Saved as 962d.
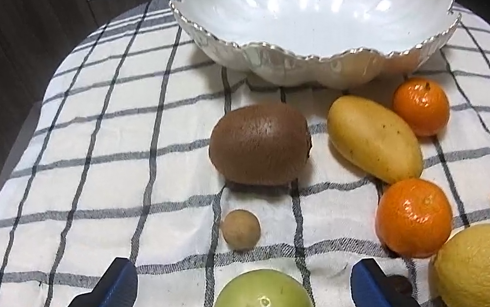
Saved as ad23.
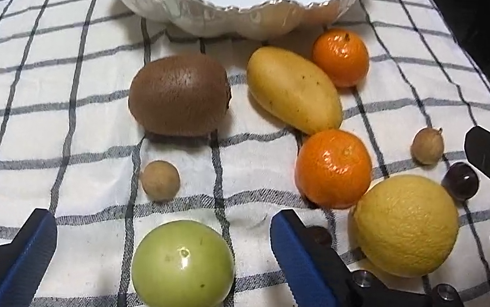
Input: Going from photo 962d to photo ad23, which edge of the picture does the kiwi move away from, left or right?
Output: right
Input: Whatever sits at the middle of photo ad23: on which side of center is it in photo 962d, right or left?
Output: right
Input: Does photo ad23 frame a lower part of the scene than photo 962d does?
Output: yes
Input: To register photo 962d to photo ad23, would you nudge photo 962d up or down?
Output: up
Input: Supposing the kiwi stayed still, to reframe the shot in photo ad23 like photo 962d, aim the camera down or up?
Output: up
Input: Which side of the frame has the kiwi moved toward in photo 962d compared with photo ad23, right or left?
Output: right
